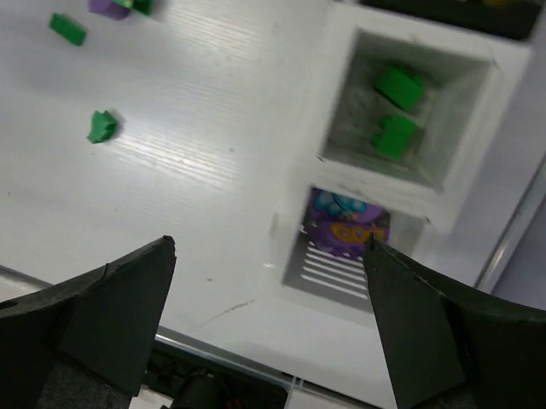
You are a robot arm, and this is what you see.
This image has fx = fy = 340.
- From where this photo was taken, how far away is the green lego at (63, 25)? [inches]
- 13.0 inches.
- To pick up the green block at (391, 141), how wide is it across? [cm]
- 2.3 centimeters.
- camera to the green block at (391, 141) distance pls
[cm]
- 26.2 centimeters.
